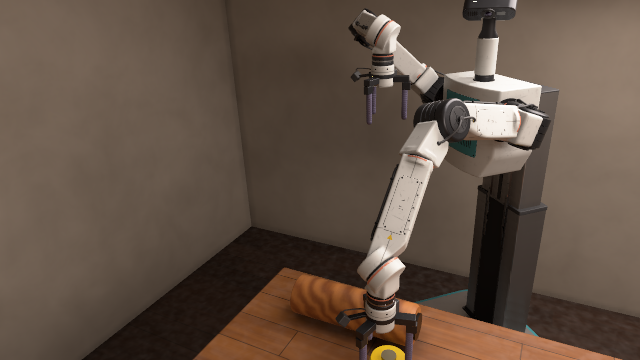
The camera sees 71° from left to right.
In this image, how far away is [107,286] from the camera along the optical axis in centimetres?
230.2

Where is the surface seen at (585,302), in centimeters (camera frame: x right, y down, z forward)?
(142.5, 65.8, 243.0)

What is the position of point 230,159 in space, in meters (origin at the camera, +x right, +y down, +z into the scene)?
(-0.602, -0.138, 3.044)

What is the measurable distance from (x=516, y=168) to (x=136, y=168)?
181.7cm

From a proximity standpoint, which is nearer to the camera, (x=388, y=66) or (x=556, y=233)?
(x=388, y=66)

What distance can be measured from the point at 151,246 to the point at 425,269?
162.4 centimetres

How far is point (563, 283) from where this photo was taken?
8.027 feet

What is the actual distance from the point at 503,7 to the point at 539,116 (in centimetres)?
33.9

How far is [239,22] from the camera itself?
277.0 centimetres

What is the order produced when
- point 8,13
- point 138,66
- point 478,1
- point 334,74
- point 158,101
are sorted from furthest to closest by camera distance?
point 334,74 > point 158,101 > point 138,66 > point 8,13 > point 478,1

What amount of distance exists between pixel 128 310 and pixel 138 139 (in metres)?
0.93

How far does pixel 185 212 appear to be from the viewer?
2731 mm

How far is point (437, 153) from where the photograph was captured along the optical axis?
1.04 metres

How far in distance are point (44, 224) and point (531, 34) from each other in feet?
7.64

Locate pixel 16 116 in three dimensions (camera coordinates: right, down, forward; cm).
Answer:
(-120.0, -25.1, 178.9)

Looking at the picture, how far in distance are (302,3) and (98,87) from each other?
1.17 metres

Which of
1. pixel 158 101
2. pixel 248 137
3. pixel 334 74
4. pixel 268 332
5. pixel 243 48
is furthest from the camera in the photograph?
pixel 248 137

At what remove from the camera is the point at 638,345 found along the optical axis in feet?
7.08

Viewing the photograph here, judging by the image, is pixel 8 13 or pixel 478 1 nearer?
pixel 478 1

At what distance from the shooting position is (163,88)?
243.5cm

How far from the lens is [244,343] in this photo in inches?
47.41

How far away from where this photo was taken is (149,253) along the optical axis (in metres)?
2.52
